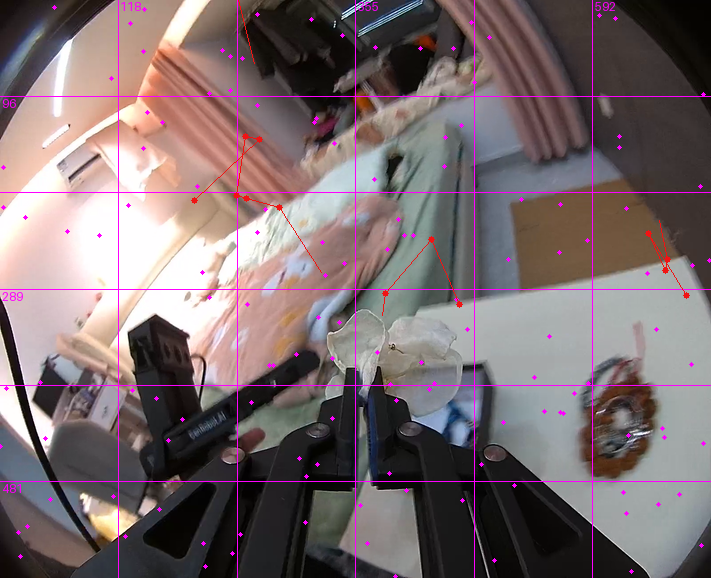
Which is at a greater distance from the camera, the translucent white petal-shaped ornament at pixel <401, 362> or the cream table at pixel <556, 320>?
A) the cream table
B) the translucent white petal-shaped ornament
A)
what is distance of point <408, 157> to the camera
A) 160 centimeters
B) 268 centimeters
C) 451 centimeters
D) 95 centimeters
D)
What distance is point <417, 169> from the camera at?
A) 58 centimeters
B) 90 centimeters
B)
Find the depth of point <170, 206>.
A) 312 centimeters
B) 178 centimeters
B)
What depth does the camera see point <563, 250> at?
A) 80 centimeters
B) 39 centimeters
A)
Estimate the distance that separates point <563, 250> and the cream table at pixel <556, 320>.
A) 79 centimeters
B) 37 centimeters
A)
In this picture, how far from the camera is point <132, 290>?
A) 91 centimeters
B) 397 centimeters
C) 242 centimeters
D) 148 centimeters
D)
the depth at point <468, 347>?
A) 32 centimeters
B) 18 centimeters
A)
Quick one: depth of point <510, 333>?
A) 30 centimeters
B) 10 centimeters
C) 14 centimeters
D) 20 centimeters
A)
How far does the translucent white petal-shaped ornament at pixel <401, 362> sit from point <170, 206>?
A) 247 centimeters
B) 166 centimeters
A)
